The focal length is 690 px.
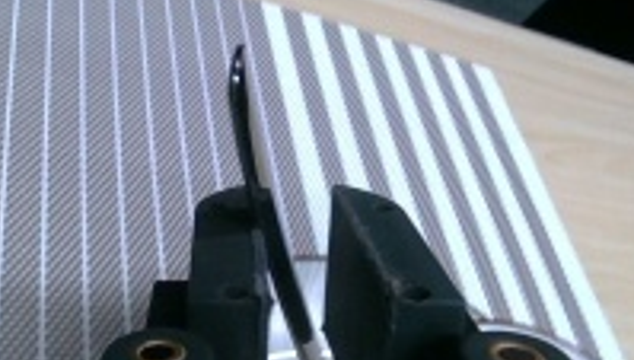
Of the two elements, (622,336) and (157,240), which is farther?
(622,336)

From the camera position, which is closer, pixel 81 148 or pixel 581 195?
pixel 81 148

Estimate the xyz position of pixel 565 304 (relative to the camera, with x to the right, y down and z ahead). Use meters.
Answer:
(0.110, 0.056, 0.322)

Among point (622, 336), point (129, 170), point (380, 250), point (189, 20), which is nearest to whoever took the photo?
point (380, 250)

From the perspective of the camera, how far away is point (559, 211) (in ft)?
1.20

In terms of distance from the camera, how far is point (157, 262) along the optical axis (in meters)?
0.22

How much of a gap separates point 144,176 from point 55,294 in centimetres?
5.8

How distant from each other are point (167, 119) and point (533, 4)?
7.435 ft

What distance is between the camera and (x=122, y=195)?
0.23m

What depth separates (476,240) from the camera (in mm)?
316

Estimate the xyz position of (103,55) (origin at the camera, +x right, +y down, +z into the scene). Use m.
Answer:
(-0.084, -0.049, 0.265)

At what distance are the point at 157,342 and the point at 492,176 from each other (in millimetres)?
301

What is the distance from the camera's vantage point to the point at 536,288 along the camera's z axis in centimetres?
31.8

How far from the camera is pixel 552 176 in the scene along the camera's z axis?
1.252ft

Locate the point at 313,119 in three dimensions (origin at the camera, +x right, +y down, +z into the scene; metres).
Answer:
(-0.002, -0.027, 0.308)

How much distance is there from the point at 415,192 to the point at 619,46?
154.1cm

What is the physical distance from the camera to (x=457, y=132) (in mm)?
360

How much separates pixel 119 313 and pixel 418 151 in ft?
0.58

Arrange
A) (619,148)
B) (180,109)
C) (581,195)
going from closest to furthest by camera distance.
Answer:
(180,109)
(581,195)
(619,148)

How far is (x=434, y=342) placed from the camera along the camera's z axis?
0.08 meters

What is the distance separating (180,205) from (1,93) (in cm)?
7.3

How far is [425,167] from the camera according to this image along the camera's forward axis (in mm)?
328

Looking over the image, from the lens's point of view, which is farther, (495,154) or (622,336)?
(495,154)
